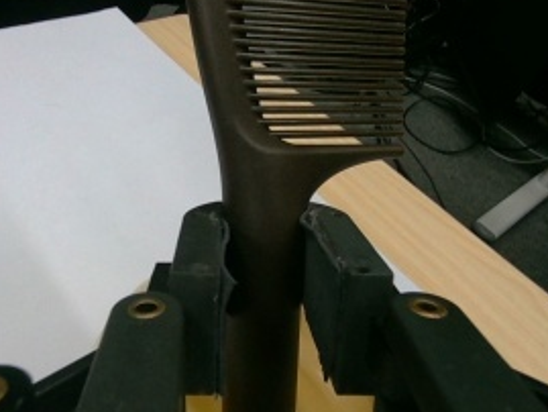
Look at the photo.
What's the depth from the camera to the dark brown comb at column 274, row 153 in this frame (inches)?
3.6
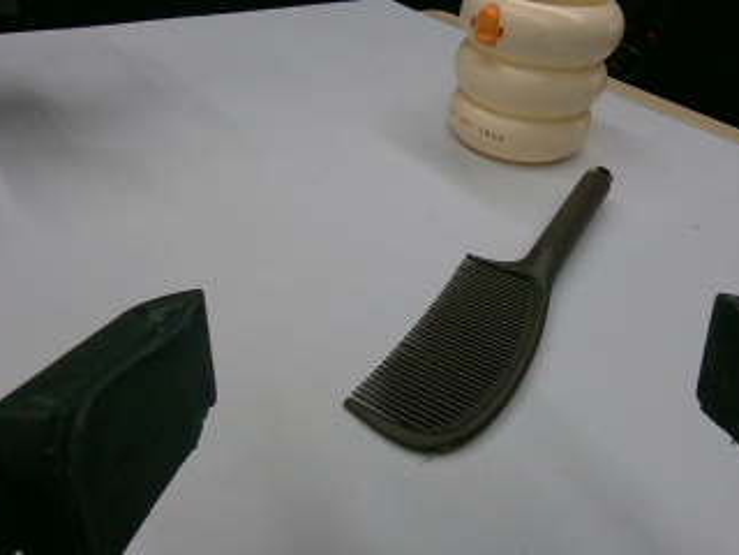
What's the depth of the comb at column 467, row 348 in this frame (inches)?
8.1
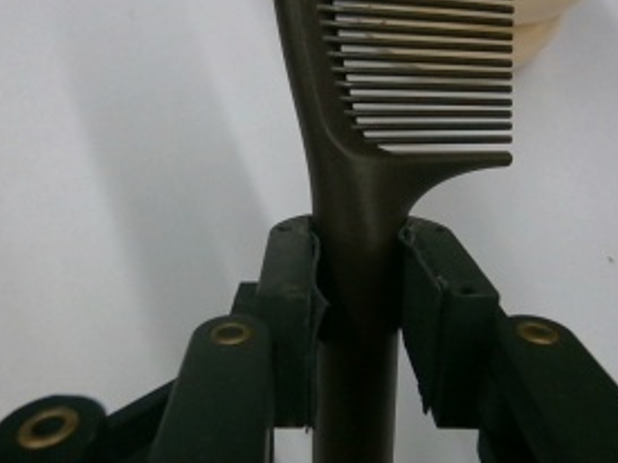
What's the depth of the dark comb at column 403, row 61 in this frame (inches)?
3.4
